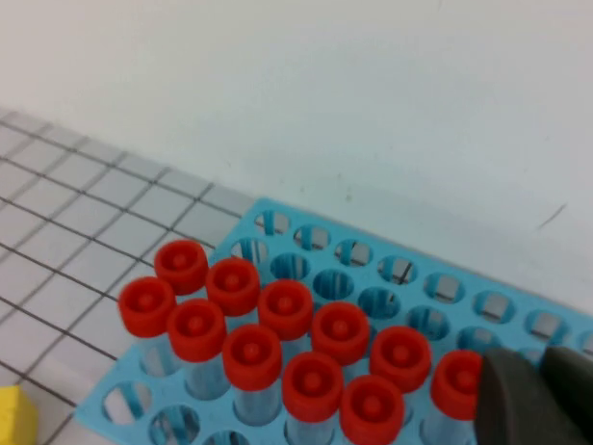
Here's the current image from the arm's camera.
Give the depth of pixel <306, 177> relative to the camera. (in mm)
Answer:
around 471 mm
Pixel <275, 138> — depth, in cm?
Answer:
around 46.1 cm
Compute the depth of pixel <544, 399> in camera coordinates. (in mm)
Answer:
around 90 mm
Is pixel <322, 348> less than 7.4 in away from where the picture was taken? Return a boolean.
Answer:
false
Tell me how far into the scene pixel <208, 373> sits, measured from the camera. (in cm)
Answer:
around 30.7 cm
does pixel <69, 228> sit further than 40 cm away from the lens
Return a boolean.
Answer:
true
